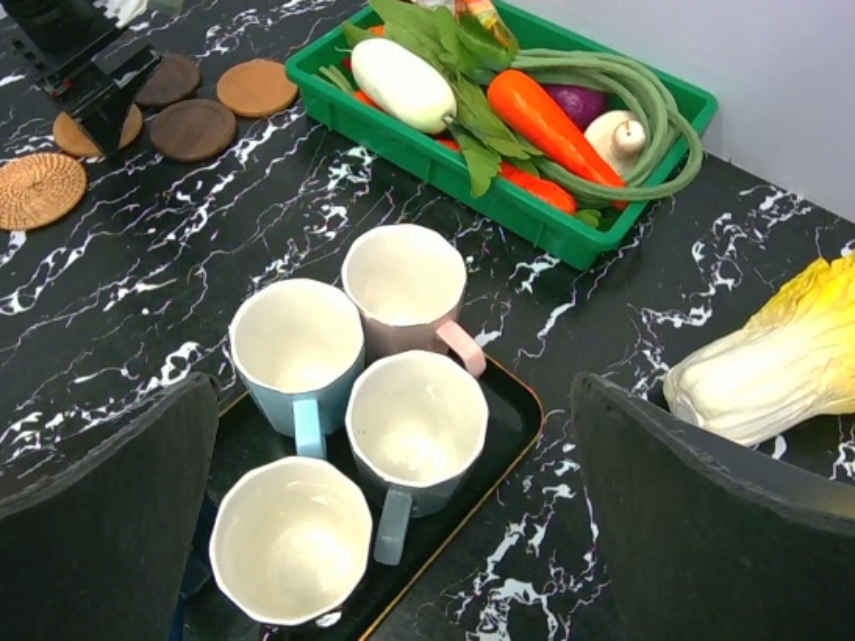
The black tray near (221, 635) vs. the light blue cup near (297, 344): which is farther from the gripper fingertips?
The black tray
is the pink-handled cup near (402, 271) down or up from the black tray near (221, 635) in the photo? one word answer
Up
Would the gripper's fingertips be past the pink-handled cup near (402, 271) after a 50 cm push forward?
Yes
